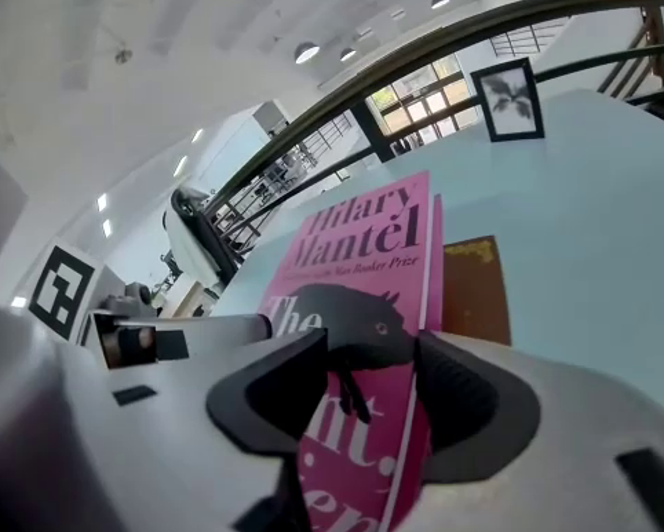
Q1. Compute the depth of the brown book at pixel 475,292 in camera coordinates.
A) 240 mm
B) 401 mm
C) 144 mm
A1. C

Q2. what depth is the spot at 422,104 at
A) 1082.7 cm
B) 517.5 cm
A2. B

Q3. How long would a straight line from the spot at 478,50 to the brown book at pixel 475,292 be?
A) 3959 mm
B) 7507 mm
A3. B

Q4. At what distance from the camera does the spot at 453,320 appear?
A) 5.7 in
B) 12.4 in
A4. A

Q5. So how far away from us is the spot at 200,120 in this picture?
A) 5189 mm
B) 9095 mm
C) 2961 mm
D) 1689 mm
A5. C

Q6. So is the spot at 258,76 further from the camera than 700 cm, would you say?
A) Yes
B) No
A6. B

